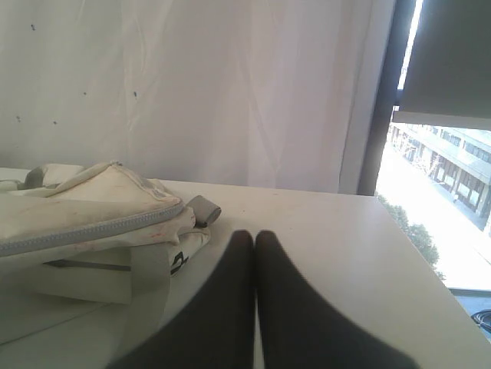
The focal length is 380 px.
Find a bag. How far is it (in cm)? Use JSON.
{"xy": [100, 234], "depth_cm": 37.6}
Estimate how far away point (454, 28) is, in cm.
81.3
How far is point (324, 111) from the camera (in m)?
0.771
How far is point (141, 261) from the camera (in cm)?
40.6
